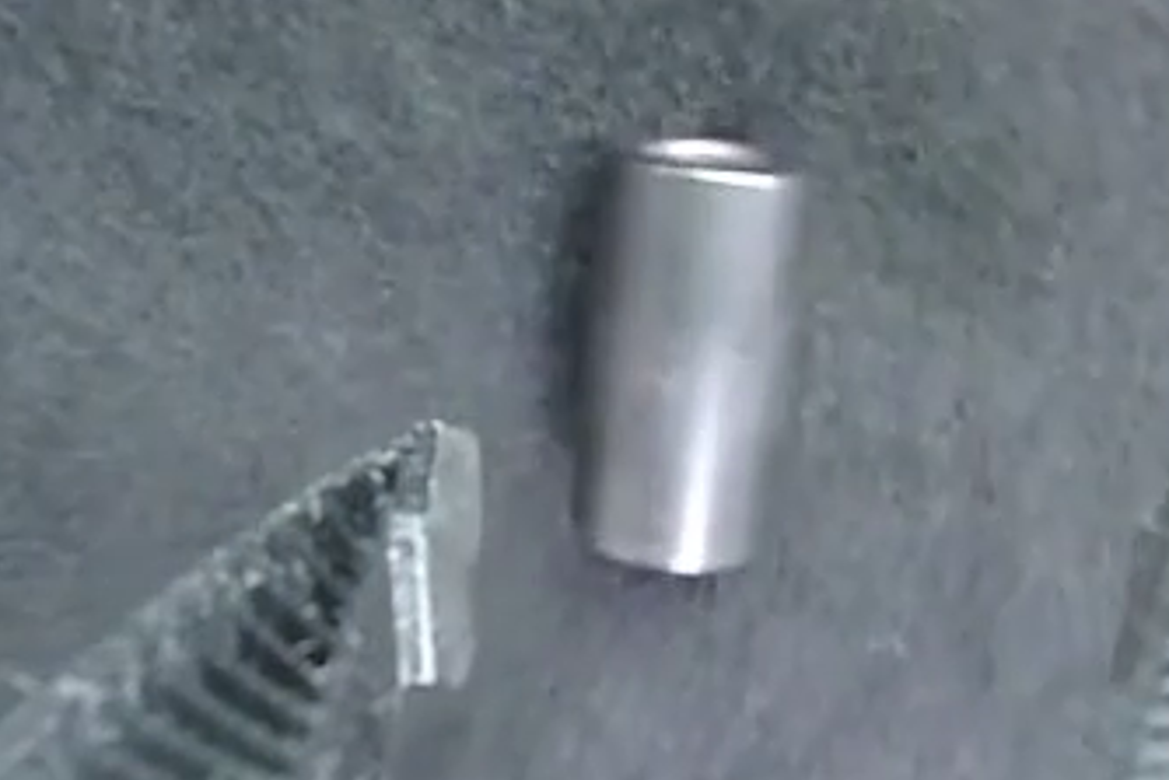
1. What would the grey metal sleeve measure tip to tip (centimeters)? Leave out the unit.
4.2
2. Please work out how wide the grey metal sleeve is. (in centimeters) Leave out the unit.
1.9
